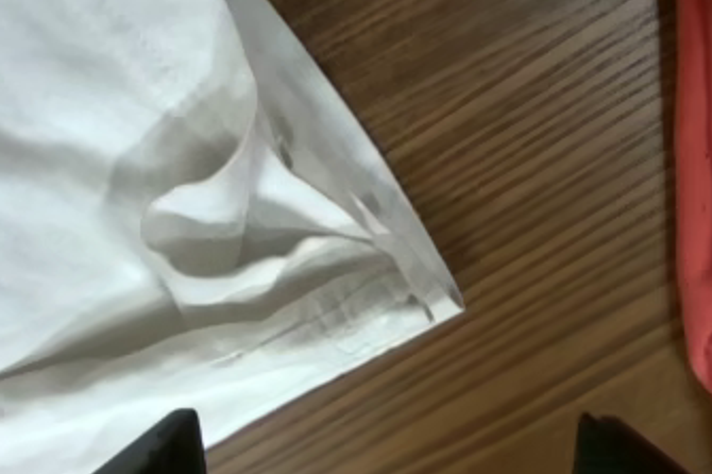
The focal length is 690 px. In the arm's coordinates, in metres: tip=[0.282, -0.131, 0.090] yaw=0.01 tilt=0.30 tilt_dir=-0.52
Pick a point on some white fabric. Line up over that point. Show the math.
White fabric: pixel (79, 234)
Spot straight below the gripper: (308, 124)
Error right in the image ~ -0.061 m
Error up in the image ~ -0.026 m
Image right, in the arm's axes = (cos(yaw), sin(yaw)) = (cos(0.01), sin(0.01)) = (1.000, 0.010)
Image up, in the arm's axes = (-sin(yaw), cos(yaw)) = (-0.010, 1.000)
Move = error right * image right + error up * image up = -0.061 * (1.000, 0.010) + (-0.026) * (-0.010, 1.000) = (-0.061, -0.027) m
New position = tip + move = (0.282, -0.131) + (-0.061, -0.027) = (0.221, -0.158) m
Distance to move = sqrt((-0.061)**2 + (-0.027)**2) = 0.067 m
Already lined up (within 0.02 m)? 0.067 >= 0.02, so no
